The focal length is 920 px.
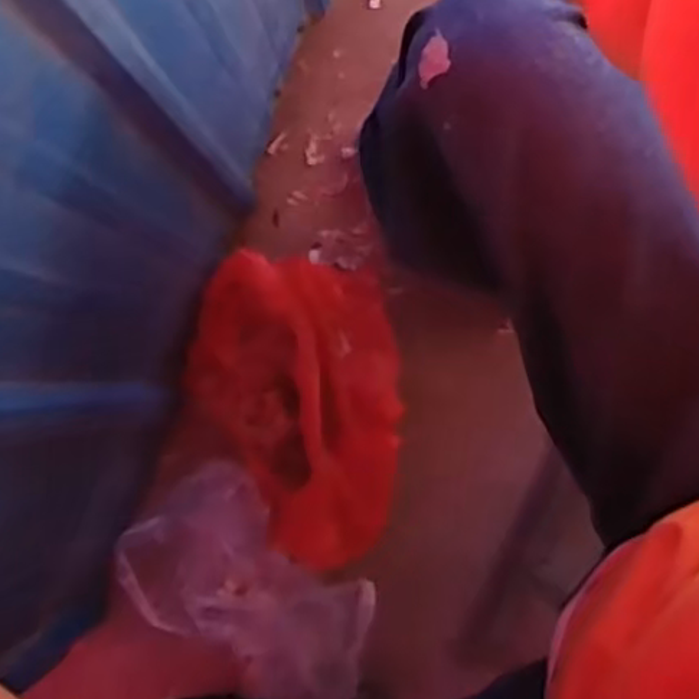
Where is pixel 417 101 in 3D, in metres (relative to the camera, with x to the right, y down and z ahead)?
(0.036, -0.134, 0.495)

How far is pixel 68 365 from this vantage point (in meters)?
0.637

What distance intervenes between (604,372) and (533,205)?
4.29 inches

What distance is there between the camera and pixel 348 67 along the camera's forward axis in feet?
3.130

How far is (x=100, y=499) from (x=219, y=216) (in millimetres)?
286

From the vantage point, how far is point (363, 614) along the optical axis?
823mm

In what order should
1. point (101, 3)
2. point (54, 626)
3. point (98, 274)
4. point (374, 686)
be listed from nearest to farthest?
1. point (101, 3)
2. point (98, 274)
3. point (54, 626)
4. point (374, 686)

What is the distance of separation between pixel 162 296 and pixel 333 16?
0.373m

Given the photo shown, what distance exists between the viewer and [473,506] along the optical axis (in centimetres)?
92.6

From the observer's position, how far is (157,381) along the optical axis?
2.863 ft

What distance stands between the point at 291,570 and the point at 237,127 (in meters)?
0.438

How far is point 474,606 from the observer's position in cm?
92.2

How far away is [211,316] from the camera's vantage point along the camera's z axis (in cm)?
91.2

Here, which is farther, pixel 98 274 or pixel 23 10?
pixel 98 274

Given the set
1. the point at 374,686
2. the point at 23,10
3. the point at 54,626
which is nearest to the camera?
the point at 23,10

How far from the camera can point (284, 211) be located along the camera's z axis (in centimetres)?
96.7

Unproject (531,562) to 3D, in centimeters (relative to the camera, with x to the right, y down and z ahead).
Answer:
(17.8, 20.9, 91.8)

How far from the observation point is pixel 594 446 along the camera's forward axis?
1.812 ft

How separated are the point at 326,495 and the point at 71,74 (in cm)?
49.8

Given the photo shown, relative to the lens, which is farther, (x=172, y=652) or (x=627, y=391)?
(x=172, y=652)

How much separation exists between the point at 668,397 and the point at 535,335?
79 millimetres

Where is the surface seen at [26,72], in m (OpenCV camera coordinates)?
(-0.157, -0.135, 0.442)
